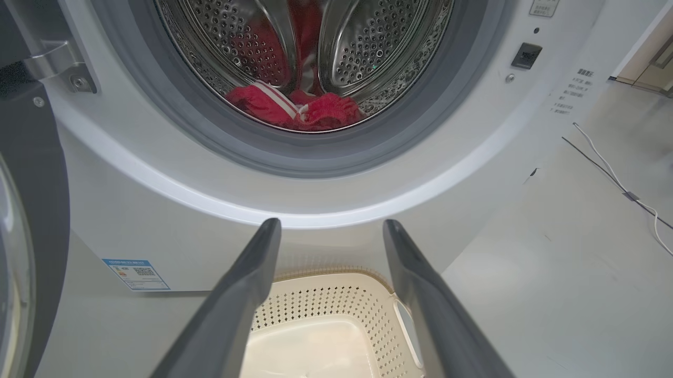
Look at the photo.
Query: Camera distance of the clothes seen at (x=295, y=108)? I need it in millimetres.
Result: 330
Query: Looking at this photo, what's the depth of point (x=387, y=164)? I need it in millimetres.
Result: 296
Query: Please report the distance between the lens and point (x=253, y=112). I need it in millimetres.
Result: 315
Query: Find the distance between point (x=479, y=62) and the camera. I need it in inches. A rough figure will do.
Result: 9
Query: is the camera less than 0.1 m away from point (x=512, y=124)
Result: No.
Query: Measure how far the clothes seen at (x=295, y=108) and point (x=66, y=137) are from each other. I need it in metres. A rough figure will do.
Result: 0.22
